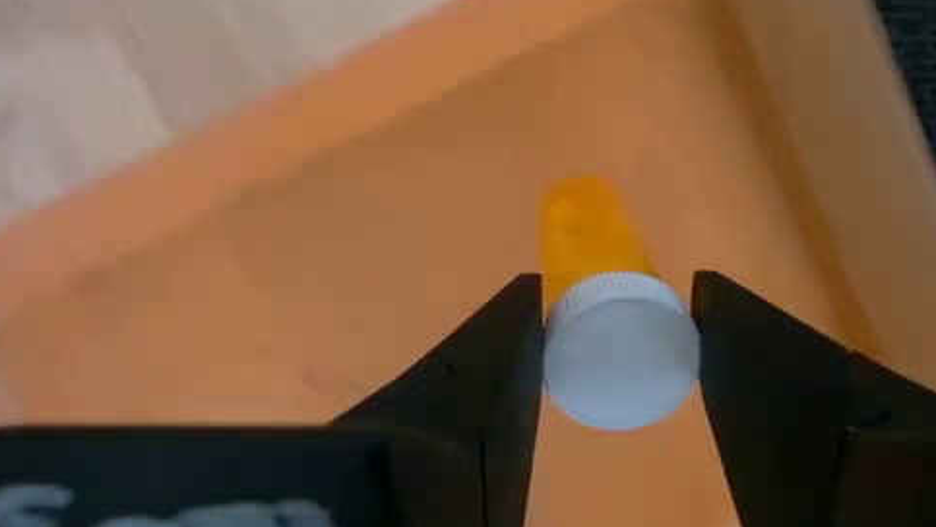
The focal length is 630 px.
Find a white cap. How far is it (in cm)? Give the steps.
Pixel: (621, 363)
Opposite edges: (621, 274), (621, 429)
Size in the image = 429 - 274 = 155 px
Actual size: about 2.6 cm
Depth = focal length * actual size / size in the image = 630 * 2.6 / 155 = 10.6 cm
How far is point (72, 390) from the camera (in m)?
0.185
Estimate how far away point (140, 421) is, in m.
0.187
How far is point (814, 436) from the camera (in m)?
0.064
